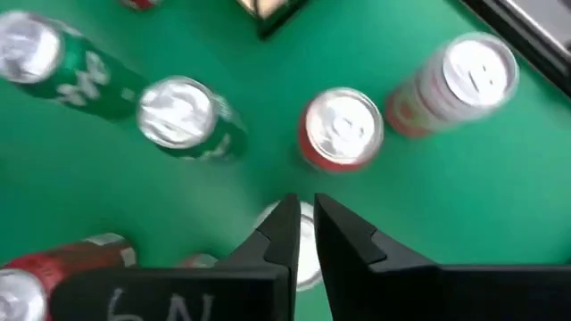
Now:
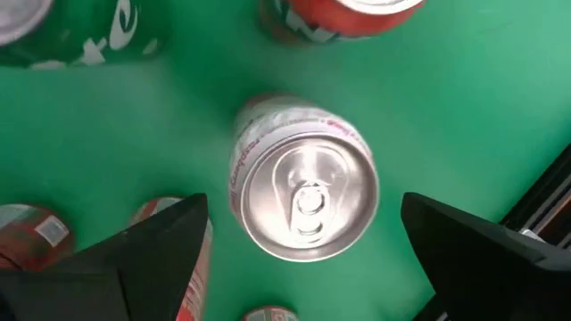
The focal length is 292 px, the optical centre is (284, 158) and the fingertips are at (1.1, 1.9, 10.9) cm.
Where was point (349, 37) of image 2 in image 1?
[329, 171]
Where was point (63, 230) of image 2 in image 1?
[134, 257]
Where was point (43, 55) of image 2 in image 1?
[186, 154]
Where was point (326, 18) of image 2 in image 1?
[317, 161]
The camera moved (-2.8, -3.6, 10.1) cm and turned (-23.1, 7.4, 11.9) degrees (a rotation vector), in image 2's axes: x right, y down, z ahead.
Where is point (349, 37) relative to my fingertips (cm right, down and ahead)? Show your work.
Same point in image 1: (329, 171)
Lens distortion: small
Without the rotation = (329, 171) rotated by (23.1, -7.4, -11.9) degrees = (281, 43)
Disparity in x = 281 − 349 = -68 px
Pixels from centre = 281 − 284 = -3 px
Depth = (focal length × move right − pixels from centre × move ahead) ÷ disparity = (292 × (-2.8) − (-3) × 10.1) ÷ (-68) = (-817.6 − (-30.3)) ÷ (-68) = -787.3 ÷ (-68) = 11.6 cm
Right of the camera = (x − centre x) × depth ÷ focal length = (349 − 284) × 11.6 ÷ 292 = 2.6 cm
Down from the camera = (y − centre y) × depth ÷ focal length = (37 − 158) × 11.6 ÷ 292 = -4.8 cm
Offset = (right, down, depth) − fingertips = (2.6, -4.8, 11.6) − (1.1, 1.9, 10.9) = (1.5, -6.7, 0.7) cm
Would closing now pinch that exact spot? no
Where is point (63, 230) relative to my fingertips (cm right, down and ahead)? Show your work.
Same point in image 1: (134, 257)
Lens distortion: small
Without the rotation = (134, 257) rotated by (23.1, -7.4, -11.9) degrees = (108, 171)
Disparity in y = 171 − 230 = -59 px
Pixels from centre = 171 − 158 = 13 px
Depth = (focal length × move down − pixels from centre × move ahead) ÷ disparity = (292 × (-3.6) − 13 × 10.1) ÷ (-59) = (-1051.2 − 131.3) ÷ (-59) = -1182.5 ÷ (-59) = 20.0 cm
Right of the camera ≈ -15.4 cm
Down from the camera ≈ 5.0 cm
Offset = (right, down, depth) − fingertips = (-15.4, 5.0, 20.0) − (1.1, 1.9, 10.9) = (-16.5, 3.1, 9.1) cm
Would closing now pinch that exact spot? no
